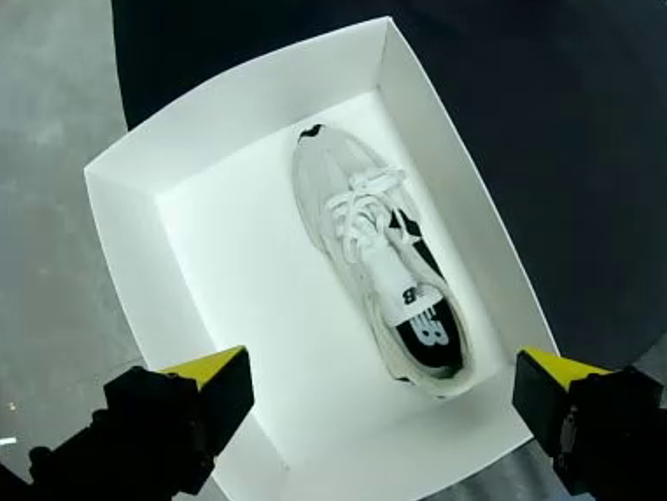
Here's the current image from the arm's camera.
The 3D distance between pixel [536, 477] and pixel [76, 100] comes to 192.7 centimeters.
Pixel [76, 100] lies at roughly 125.7 centimeters from the camera.
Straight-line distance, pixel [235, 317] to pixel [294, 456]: 18.1 centimeters.
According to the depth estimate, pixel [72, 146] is 125.2 centimeters from the camera.
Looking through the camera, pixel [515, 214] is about 39.5 centimeters away.
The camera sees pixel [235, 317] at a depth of 40.5 centimeters.
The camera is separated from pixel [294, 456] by 39.7 centimeters.
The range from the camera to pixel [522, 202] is 39.5 centimeters.
